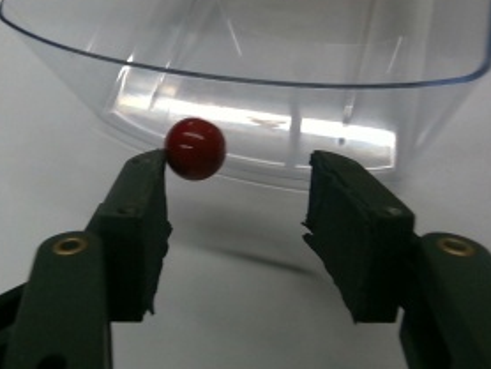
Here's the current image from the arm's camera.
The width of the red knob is 1.5cm.
